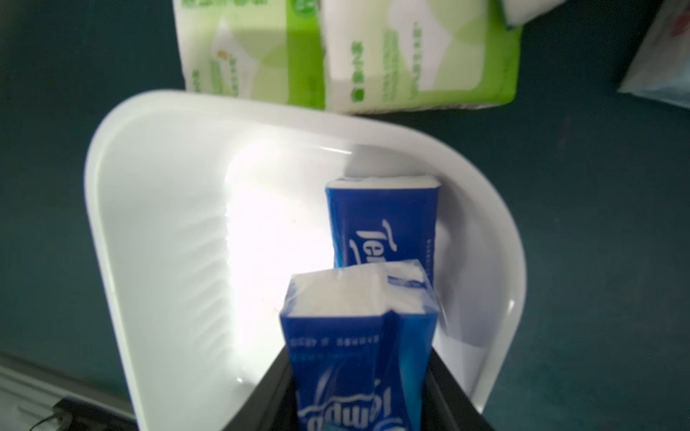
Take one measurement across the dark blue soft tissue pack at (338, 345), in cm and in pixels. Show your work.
True size ≈ 3.7 cm
Edge pixels: (287, 345), (431, 345)
Size in pixels = 431 - 287 = 144 px
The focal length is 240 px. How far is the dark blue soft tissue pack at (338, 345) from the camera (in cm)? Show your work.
Depth = focal length · true size / size in pixels = 240 · 3.7 / 144 = 6.2 cm
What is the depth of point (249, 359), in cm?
19.2
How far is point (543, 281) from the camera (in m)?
0.136
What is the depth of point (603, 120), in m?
0.111
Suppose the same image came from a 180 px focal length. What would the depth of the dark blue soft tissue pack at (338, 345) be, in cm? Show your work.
Depth = focal length · true size / size in pixels = 180 · 3.7 / 144 = 4.6 cm
